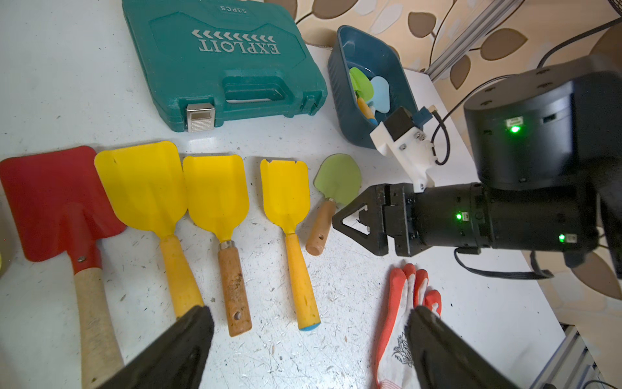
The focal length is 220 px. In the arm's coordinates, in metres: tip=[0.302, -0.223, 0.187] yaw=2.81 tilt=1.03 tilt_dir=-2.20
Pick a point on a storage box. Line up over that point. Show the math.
Storage box: at (339, 87)
Where the gripper would land: (244, 317)
Error right in the image ≈ 0.123 m
Error up in the image ≈ 0.356 m
Image right, in the arm's axes = (cos(yaw), sin(yaw)) = (cos(2.81), sin(2.81)) = (-0.946, 0.326)
Image up, in the arm's axes = (-sin(yaw), cos(yaw)) = (-0.326, -0.946)
Move = error right × image right + error up × image up = 0.123 × (-0.946, 0.326) + 0.356 × (-0.326, -0.946) = (-0.232, -0.297) m
Target = tip + move = (0.302, -0.223) + (-0.232, -0.297) = (0.070, -0.520) m
Distance to move = √((-0.232)² + (-0.297)²) = 0.377 m
Lined up before moving (within 0.02 m)? 0.377 ≥ 0.02, so no
